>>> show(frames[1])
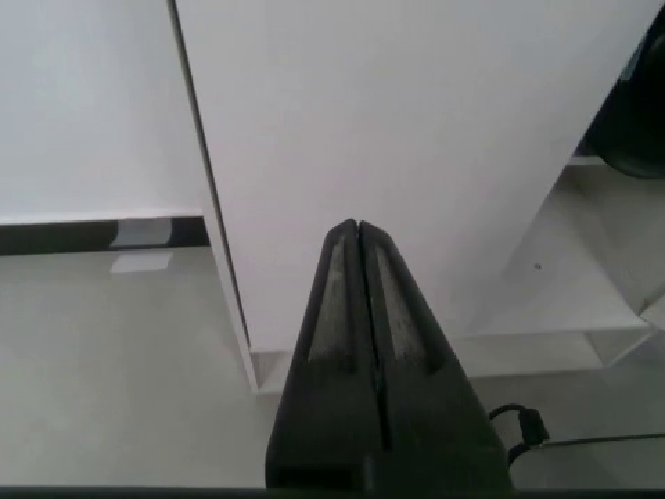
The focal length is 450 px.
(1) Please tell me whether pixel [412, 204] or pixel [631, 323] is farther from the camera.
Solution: The more distant is pixel [631, 323].
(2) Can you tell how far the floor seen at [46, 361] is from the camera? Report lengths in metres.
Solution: Around 0.591 m.
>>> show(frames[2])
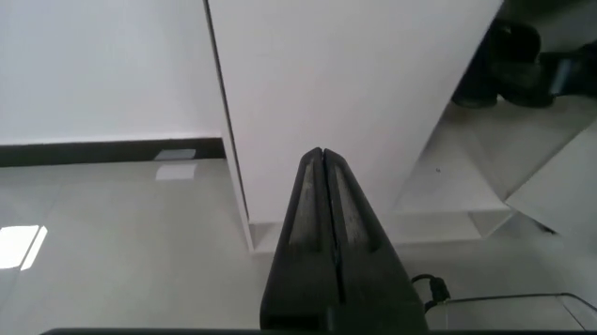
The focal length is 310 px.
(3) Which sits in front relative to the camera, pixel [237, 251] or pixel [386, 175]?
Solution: Should be pixel [386, 175].
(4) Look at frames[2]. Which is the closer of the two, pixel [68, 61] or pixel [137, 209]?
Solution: Pixel [68, 61], I think.
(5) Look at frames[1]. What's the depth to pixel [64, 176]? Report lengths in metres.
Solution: It's roughly 0.535 m from the lens.
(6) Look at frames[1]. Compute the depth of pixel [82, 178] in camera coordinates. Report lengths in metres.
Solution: Roughly 0.539 m from the viewpoint.
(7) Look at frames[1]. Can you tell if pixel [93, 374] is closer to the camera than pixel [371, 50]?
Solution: nope
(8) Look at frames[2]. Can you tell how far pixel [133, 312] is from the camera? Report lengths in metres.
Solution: Roughly 0.509 m.
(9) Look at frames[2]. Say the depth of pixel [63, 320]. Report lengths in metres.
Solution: Approximately 0.495 m.
